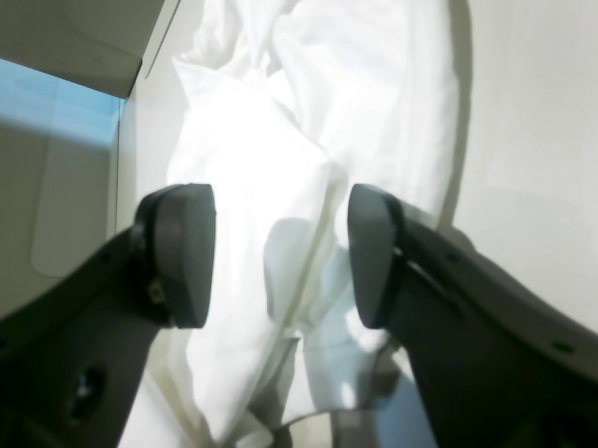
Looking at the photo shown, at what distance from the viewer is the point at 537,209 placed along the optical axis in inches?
3.99

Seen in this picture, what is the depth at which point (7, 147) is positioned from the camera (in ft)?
1.55

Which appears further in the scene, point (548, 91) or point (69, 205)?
point (69, 205)

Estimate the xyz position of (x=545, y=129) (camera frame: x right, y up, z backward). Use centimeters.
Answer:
(7.4, 2.9, -10.2)

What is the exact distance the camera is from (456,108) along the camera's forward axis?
11.7 cm

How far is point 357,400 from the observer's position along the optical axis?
0.14 m

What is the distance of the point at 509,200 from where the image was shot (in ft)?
0.35

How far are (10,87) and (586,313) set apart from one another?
26.38 inches

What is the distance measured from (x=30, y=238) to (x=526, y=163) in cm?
56.4

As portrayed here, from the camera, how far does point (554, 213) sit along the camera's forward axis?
98 mm

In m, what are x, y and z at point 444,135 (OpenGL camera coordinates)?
(0.049, 0.030, -0.114)

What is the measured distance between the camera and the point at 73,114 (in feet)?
1.78

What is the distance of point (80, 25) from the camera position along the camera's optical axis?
1.390 feet

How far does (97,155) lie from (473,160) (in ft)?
1.96

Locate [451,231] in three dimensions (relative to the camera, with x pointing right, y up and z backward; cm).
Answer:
(5.1, -0.3, -11.5)

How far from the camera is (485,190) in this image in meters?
0.11

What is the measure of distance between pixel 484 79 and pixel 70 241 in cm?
55.3

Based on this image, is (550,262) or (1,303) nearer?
(550,262)

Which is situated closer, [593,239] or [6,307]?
[593,239]

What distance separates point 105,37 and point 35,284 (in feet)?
1.11

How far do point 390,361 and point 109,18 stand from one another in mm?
507
